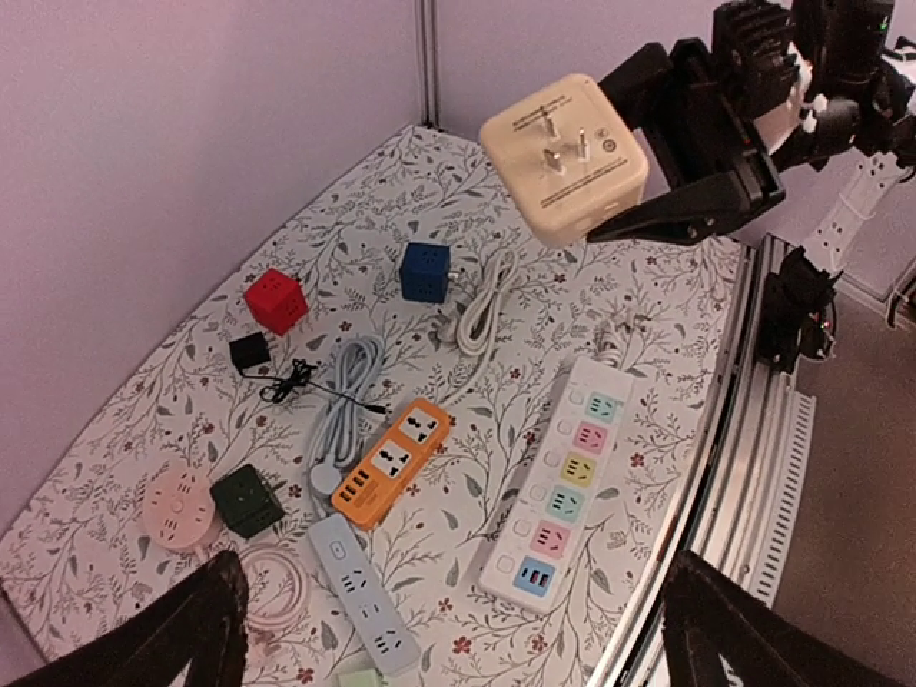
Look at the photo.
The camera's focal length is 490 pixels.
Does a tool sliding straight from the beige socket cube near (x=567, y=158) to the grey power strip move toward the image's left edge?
yes
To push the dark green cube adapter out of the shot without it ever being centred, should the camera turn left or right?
right
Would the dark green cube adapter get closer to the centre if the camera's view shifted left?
yes
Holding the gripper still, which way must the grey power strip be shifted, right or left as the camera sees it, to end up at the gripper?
right
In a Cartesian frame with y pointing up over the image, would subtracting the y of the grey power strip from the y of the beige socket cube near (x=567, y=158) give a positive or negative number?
positive
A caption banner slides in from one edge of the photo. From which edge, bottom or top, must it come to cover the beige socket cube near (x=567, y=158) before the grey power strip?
top
